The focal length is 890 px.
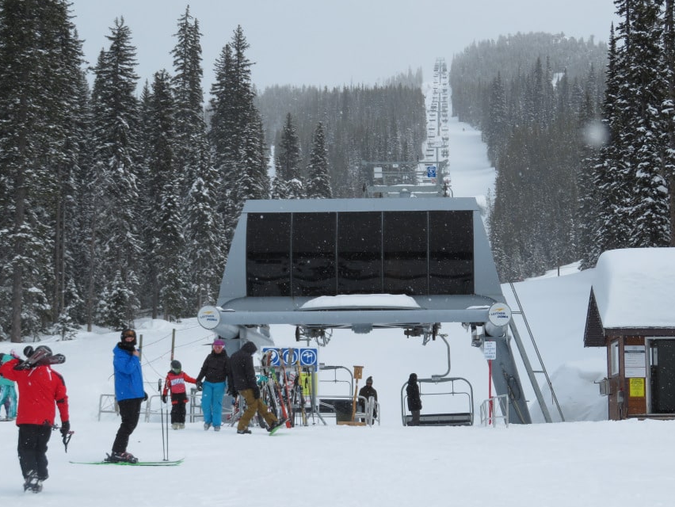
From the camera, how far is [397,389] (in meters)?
32.8

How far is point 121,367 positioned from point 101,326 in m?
43.3

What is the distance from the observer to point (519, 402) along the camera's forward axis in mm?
21194

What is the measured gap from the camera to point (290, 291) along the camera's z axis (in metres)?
23.2

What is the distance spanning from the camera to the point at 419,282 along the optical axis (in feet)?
75.9

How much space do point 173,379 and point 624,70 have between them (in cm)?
3202

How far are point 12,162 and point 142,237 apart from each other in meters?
19.8

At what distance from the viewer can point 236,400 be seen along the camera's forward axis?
17.8 metres

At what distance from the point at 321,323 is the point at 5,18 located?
25.5 m

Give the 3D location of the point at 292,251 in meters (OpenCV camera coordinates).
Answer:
(-1.17, -0.05, 23.21)

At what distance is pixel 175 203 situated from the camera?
54696mm

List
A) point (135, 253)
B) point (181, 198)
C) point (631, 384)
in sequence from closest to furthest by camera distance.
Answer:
point (631, 384), point (135, 253), point (181, 198)

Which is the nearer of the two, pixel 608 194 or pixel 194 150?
pixel 608 194

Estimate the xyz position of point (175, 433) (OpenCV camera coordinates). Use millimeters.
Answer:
(-2651, 2949, 14610)

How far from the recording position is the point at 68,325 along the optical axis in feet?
145

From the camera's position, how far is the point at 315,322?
21856mm

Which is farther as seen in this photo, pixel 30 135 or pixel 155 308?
pixel 155 308

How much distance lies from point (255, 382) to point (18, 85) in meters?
28.9

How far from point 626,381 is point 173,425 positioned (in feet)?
32.3

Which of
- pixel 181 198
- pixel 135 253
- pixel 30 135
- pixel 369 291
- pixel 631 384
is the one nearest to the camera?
pixel 631 384

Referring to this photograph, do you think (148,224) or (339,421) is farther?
(148,224)

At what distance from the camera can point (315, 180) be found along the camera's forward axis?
71.6 meters

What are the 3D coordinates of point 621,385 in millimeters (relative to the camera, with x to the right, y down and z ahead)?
(6236, 2896, 19436)
